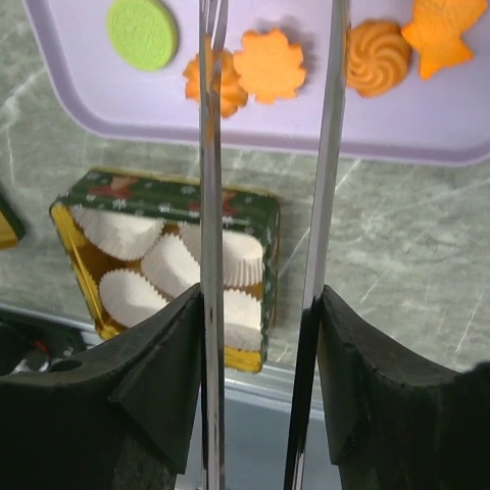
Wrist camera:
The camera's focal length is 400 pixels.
The lilac tray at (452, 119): still ahead of the fingertips after they advance 200 millimeters in the direction they face? Answer in JSON. -> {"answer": false}
left or right for the lilac tray
Answer in JSON. -> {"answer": "right"}
How far must I push the gripper forward so the fingertips line up with the swirl cookie at (380, 53)? Give it in millimetres. Answer in JSON. -> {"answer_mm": 141}
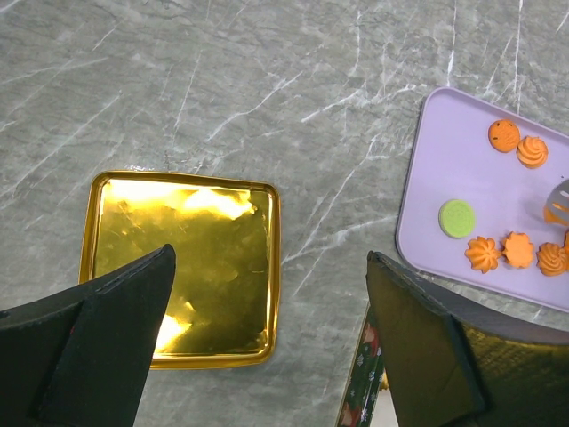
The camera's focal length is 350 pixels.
The gold tray at (220, 222): still ahead of the fingertips after they advance 220 millimeters in the direction they face? Answer in JSON. -> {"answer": false}
left or right for the gold tray at (220, 222)
Answer in JSON. -> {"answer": "left"}
How far must I push the gripper forward so the fingertips line up with the swirl cookie at (532, 150)? Give it in millimetres. Answer in JSON. -> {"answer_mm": 258}
